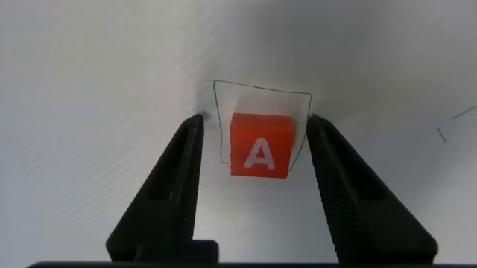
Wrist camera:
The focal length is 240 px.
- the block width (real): 0.028 m
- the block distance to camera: 0.109 m
